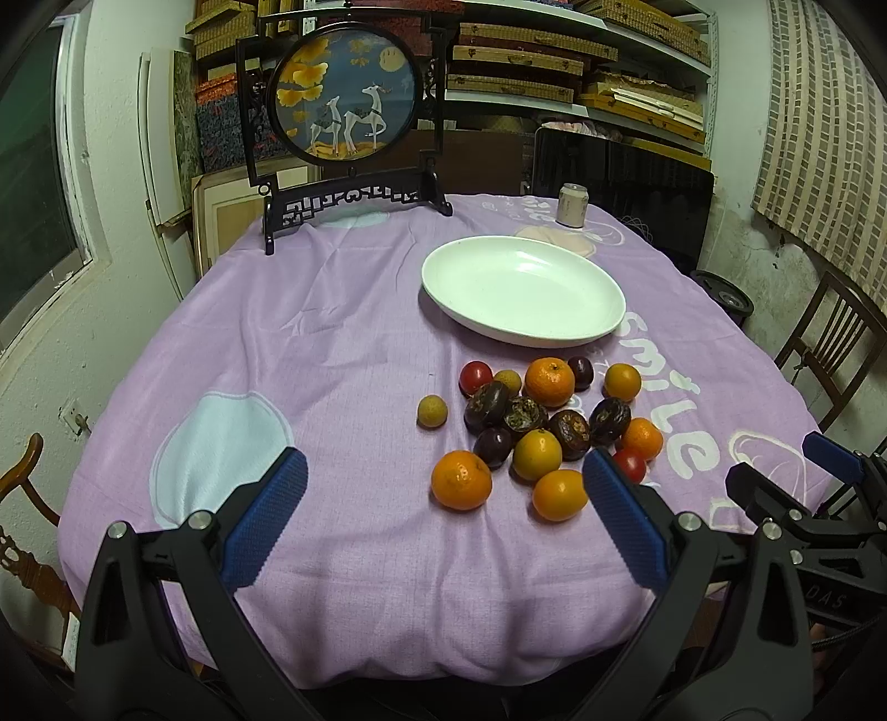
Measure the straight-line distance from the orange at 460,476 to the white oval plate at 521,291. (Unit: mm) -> 292 millimeters
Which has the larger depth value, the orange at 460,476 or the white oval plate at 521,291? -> The white oval plate
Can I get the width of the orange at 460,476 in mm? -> 38 millimeters
